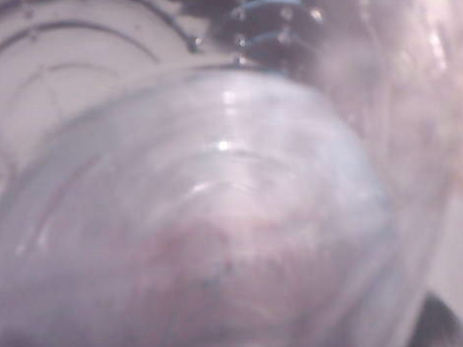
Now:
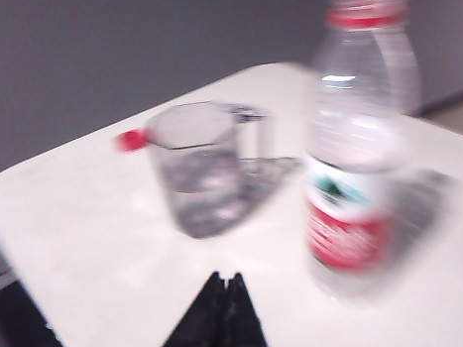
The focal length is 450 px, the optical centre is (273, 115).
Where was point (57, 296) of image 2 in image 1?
out of view
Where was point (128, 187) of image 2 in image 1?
out of view
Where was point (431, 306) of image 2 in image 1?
out of view
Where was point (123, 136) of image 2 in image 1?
out of view
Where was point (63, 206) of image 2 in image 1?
out of view
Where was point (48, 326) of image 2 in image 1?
out of view
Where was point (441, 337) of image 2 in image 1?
out of view
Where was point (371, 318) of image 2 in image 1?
out of view
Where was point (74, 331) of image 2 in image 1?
out of view
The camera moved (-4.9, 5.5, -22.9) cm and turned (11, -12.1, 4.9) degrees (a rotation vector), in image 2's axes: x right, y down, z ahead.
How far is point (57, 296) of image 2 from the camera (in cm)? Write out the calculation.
In image 1: out of view, so can't triangulate
Estimated depth ≈ 37.2 cm
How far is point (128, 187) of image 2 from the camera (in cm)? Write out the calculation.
In image 1: out of view, so can't triangulate
Estimated depth ≈ 49.8 cm
